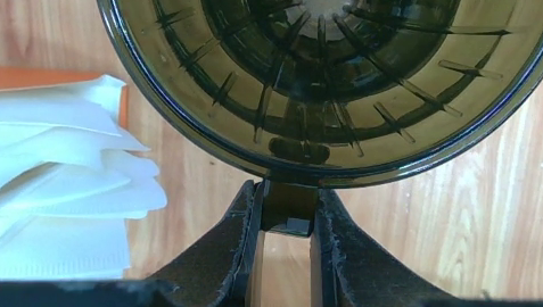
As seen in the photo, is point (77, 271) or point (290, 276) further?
point (290, 276)

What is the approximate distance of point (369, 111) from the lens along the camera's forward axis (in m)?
0.136

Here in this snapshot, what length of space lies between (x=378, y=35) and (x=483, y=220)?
191mm

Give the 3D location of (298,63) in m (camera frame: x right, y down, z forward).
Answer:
(0.009, -0.030, 0.161)

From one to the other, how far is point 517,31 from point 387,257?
2.48 inches

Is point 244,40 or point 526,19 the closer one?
point 526,19

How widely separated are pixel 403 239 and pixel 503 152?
8.1 centimetres

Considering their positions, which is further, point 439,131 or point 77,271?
point 77,271

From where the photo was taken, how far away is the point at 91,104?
0.874 ft

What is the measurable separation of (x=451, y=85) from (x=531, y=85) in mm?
24

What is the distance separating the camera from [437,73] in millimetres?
132

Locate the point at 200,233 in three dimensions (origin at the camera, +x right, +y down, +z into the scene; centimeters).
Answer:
(-4.5, 5.1, 31.8)

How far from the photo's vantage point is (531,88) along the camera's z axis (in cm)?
10.2

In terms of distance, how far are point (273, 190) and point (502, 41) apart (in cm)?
6.7

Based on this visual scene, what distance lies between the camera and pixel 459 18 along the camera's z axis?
0.134 m

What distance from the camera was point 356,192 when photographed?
0.305m

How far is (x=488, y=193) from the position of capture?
30.0 centimetres

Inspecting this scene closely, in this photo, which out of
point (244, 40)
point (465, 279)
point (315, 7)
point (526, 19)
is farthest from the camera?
point (465, 279)

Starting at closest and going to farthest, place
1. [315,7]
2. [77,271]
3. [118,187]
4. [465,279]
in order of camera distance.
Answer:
[315,7], [77,271], [118,187], [465,279]

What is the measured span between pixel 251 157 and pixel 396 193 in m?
0.211

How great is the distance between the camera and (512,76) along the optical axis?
0.106 m

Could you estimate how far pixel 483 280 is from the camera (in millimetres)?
313

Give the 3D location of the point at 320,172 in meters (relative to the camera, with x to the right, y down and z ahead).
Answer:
(0.011, 0.004, 0.111)
